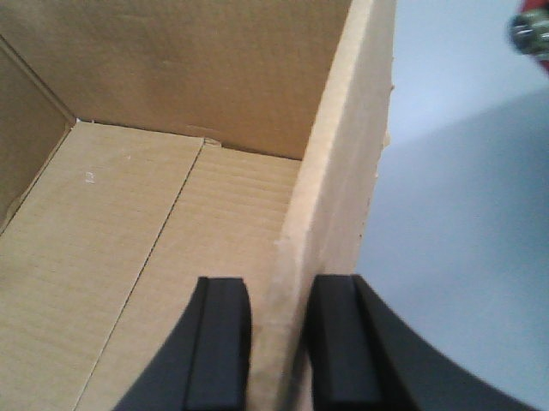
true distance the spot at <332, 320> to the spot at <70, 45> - 30.8 cm.
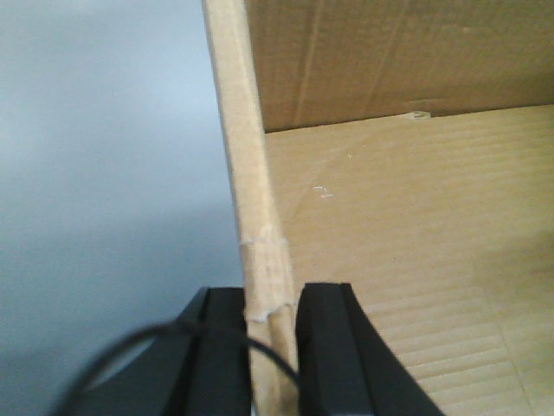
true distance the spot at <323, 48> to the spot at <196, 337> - 21.9 cm.
